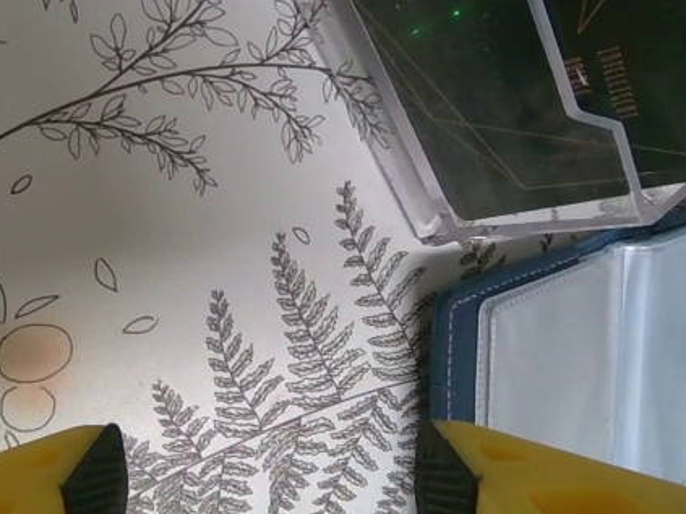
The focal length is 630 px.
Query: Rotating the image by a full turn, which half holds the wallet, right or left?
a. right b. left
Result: a
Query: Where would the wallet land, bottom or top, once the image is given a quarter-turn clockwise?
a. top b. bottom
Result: b
